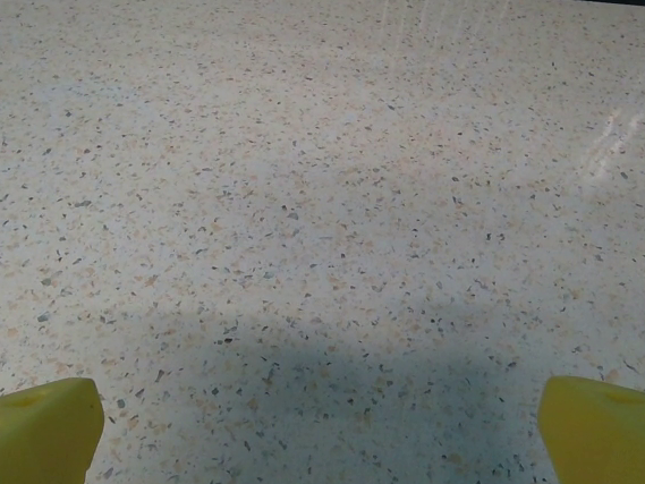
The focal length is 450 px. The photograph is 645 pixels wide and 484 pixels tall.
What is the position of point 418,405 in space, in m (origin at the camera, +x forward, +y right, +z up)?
(0.163, 0.035, -0.060)

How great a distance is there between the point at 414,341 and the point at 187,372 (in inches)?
3.48

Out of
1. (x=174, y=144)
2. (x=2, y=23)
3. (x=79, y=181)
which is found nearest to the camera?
(x=79, y=181)

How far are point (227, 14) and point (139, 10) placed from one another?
6.5 cm

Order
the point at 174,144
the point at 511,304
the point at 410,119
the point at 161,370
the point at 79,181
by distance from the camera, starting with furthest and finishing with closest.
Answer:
the point at 410,119 > the point at 174,144 > the point at 79,181 > the point at 511,304 > the point at 161,370

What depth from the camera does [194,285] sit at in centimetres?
18.7

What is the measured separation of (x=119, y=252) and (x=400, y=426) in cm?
13.7

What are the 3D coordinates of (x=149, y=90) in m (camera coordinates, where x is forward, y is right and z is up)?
(0.267, -0.106, 0.093)

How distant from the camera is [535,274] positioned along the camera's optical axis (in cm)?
20.3

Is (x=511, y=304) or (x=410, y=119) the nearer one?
(x=511, y=304)

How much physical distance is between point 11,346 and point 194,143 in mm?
130

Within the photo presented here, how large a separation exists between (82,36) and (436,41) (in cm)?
25.2

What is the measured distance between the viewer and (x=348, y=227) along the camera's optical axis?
0.212 metres

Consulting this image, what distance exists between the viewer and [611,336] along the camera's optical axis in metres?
0.186

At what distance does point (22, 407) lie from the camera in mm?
75

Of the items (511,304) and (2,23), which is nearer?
(511,304)

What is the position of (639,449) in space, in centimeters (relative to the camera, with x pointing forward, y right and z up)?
(6.9, 4.8, -3.2)

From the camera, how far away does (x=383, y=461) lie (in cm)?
15.1

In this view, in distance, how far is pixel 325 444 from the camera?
0.501 feet

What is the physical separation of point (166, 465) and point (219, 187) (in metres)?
0.127

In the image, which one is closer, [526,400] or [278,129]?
[526,400]

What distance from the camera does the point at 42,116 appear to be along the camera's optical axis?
0.245 metres

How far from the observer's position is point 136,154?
9.12 inches
